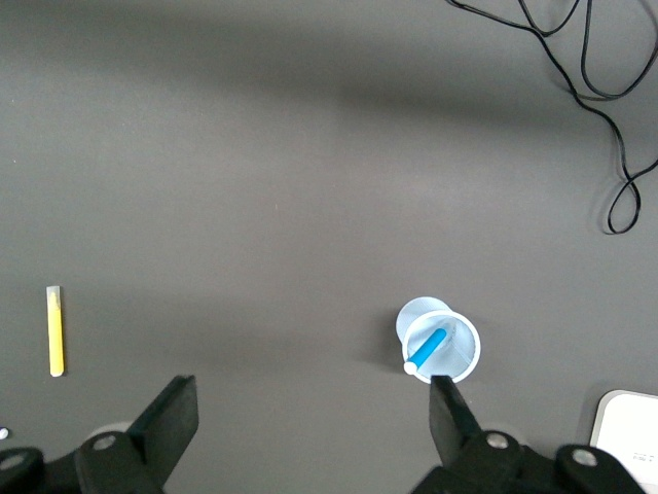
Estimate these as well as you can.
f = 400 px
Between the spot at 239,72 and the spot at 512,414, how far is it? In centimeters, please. 61.1
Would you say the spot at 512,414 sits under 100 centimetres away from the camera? yes
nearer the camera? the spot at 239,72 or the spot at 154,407 spot at 154,407
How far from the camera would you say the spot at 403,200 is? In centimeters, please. 54.3
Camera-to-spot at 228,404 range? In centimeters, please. 57.9
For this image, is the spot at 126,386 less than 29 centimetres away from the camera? no
